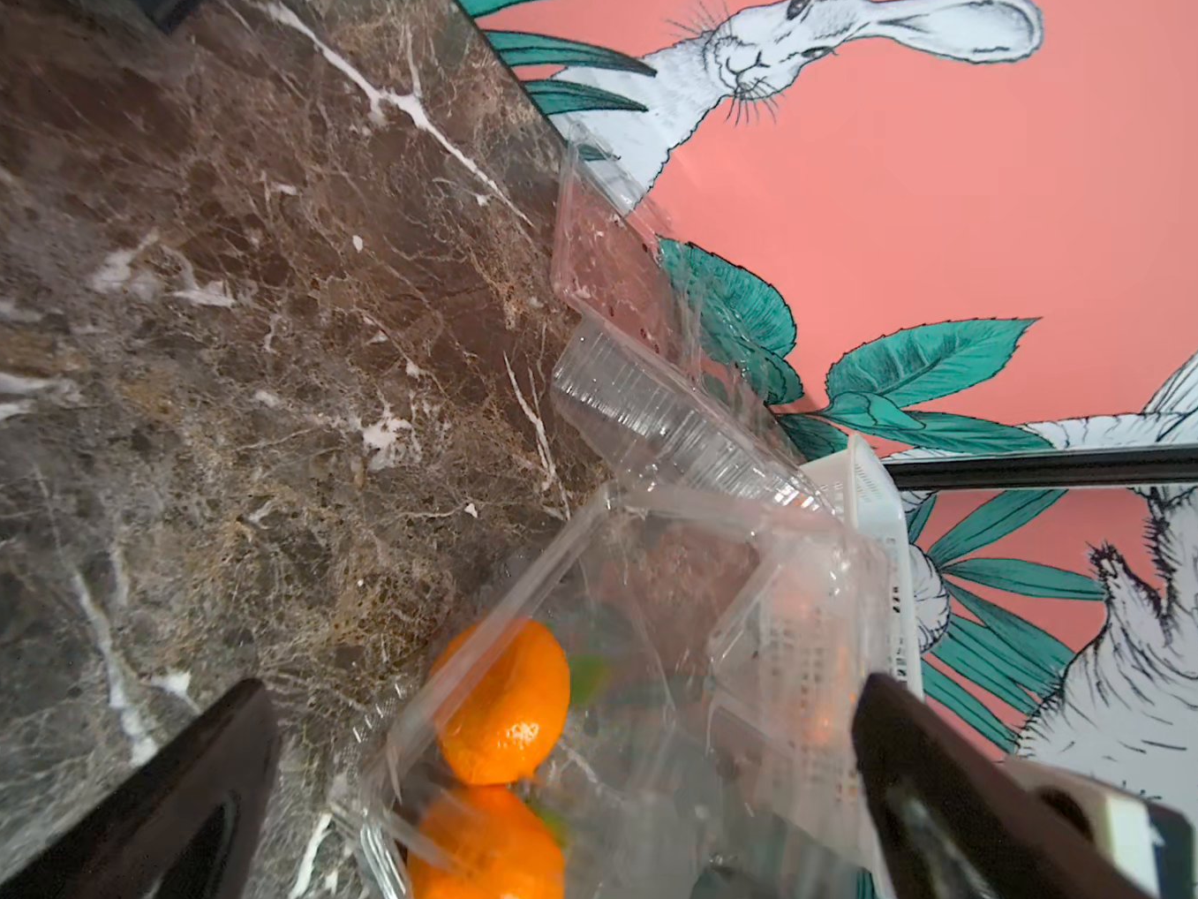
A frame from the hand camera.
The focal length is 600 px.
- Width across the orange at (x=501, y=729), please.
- about 0.040 m
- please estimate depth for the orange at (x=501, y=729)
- about 0.234 m
